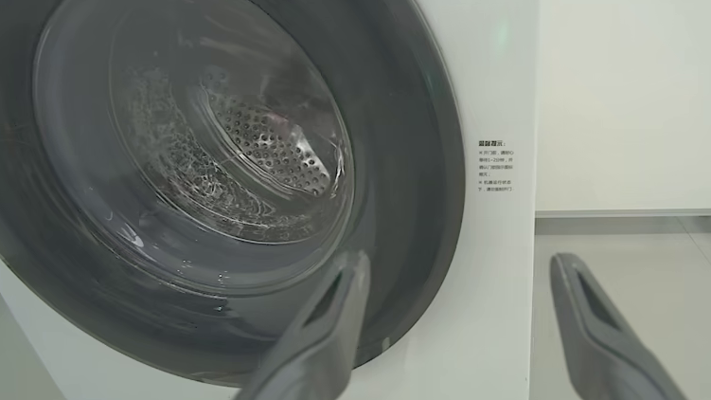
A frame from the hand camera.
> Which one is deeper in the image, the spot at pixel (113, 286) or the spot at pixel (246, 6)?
the spot at pixel (113, 286)
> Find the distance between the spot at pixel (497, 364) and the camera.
around 45.4 centimeters
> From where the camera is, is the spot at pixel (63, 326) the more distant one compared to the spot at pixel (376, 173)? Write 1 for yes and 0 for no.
1
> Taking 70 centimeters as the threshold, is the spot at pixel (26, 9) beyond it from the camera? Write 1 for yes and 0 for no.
0
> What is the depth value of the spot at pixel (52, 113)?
around 44.4 centimeters
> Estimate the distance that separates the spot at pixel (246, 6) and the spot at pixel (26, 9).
around 16.6 centimeters
